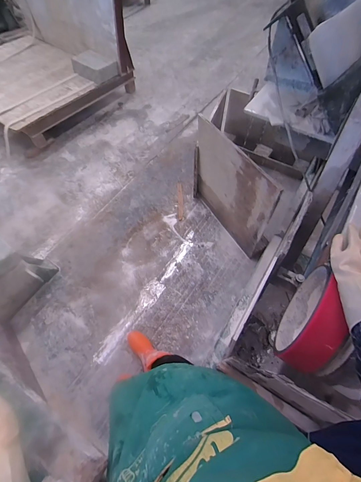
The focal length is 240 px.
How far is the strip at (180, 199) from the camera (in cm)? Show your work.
Edge pixels: (179, 182), (180, 221)
True size ~ 25.8 cm
Size in pixels = sqrt((180 - 179)**2 + (221 - 182)**2) = 39 px
Depth = focal length * true size / size in pixels = 240 * 25.8 / 39 = 158.8 cm
